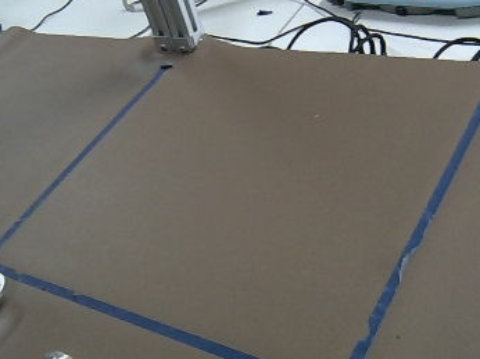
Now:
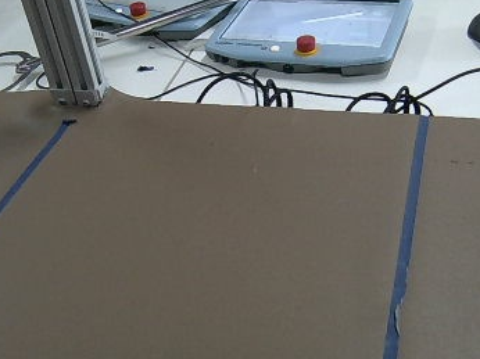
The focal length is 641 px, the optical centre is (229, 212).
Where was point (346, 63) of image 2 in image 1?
[461, 4]
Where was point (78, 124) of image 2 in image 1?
[173, 68]
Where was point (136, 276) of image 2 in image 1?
[185, 209]
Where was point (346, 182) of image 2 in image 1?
[399, 131]
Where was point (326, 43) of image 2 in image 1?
out of view
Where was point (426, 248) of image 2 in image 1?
[456, 201]
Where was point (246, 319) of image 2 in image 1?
[265, 255]
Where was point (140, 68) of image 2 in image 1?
[260, 12]
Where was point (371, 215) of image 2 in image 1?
[412, 165]
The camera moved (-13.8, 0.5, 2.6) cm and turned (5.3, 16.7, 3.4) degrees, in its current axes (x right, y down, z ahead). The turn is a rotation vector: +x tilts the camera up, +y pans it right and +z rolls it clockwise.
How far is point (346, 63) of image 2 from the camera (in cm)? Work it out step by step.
Same point in image 1: (461, 4)
Lens distortion: small
Corrected for the turn = (461, 4) rotated by (-5.3, -16.7, -3.4) degrees = (252, 71)
Disparity in x = 252 - 346 = -94 px
Pixels from centre = 252 - 229 = 23 px
Depth = (focal length * move right - pixels from centre * move ahead) / disparity = (641 * (-13.8) - 23 * 2.6) / (-94) = (-8845.8 - 59.8) / (-94) = -8905.6 / (-94) = 94.7 cm
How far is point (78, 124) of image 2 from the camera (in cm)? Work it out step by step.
Same point in image 1: (173, 68)
Lens distortion: small
Corrected for the turn = (173, 68) rotated by (-5.3, -16.7, -3.4) degrees = (-31, 131)
Disparity in x = -31 - 78 = -109 px
Pixels from centre = -31 - 229 = -260 px
Depth = (focal length * move right - pixels from centre * move ahead) / disparity = (641 * (-13.8) - (-260) * 2.6) / (-109) = (-8845.8 - (-676)) / (-109) = -8169.8 / (-109) = 75.0 cm
